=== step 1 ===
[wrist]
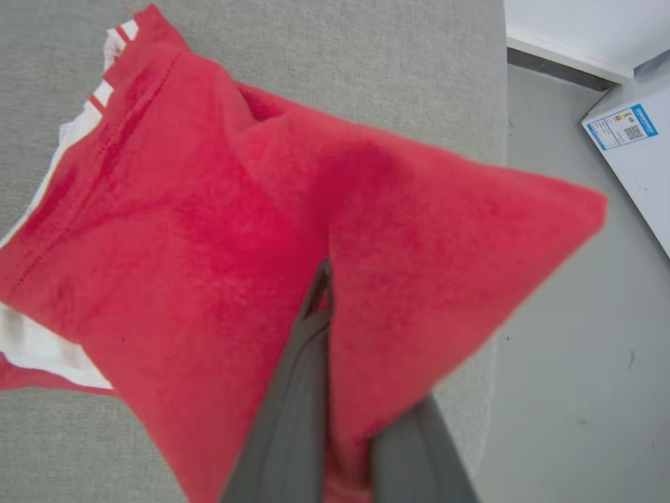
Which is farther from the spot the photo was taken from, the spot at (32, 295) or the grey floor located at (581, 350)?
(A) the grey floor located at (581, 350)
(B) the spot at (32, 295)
(A)
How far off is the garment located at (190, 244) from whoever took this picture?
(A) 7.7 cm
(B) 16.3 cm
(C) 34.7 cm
(B)
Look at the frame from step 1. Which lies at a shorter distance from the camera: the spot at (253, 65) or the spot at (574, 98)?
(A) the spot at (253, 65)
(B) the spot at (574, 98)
(A)
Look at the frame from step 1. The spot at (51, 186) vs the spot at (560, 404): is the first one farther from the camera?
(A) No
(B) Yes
(A)
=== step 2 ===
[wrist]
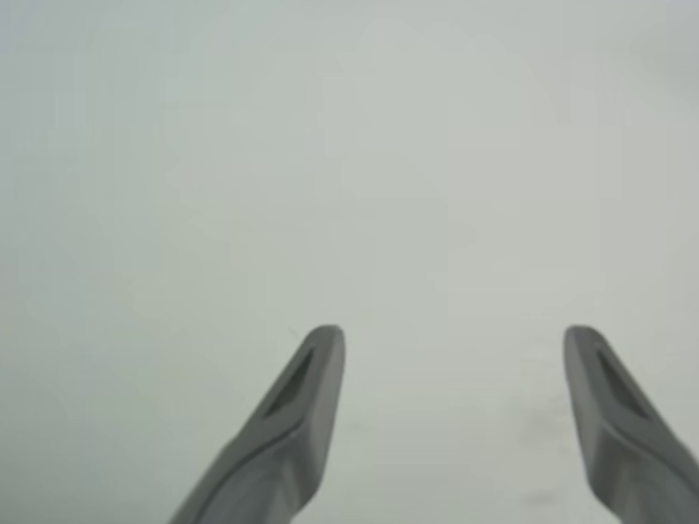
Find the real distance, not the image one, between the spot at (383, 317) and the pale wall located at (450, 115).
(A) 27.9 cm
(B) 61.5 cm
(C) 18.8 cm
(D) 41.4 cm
(C)
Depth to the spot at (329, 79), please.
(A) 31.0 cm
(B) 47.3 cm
(B)
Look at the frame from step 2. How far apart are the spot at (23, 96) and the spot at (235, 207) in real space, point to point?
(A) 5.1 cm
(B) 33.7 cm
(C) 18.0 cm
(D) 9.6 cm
(C)
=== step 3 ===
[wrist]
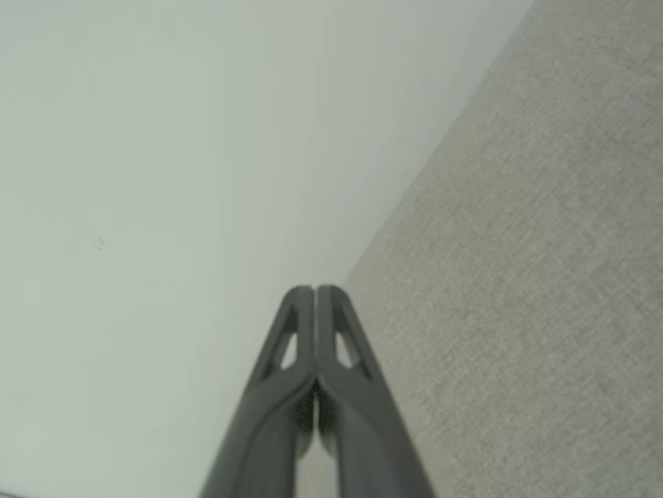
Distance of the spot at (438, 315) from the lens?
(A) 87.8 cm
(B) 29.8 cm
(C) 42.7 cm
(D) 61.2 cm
(B)
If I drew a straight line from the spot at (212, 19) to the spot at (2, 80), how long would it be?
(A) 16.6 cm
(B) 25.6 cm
(B)
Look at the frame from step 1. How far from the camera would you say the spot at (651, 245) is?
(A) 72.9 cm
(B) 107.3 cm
(A)
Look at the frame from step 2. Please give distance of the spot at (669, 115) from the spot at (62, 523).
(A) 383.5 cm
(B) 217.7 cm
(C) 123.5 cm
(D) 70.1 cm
(D)
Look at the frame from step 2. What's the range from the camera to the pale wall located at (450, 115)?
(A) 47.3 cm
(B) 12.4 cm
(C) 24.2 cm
(A)
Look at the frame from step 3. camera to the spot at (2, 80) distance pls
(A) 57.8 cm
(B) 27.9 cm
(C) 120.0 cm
(A)
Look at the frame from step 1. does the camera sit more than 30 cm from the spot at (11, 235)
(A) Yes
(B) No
(B)
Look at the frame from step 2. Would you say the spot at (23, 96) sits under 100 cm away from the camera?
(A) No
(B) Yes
(B)
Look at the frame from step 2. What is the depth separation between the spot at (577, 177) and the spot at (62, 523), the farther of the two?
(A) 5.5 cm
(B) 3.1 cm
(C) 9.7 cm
(C)
